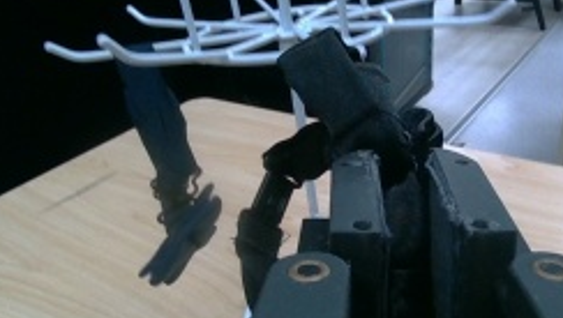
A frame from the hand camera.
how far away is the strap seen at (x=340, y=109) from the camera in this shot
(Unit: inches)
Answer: 4.5 in, roughly.
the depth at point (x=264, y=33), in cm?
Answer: Point (x=264, y=33) sits about 24.4 cm away.
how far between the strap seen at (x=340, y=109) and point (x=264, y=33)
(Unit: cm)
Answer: My estimate is 14.1 cm.
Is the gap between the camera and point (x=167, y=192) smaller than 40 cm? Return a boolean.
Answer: true
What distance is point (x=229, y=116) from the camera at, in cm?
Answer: Around 67.9 cm.
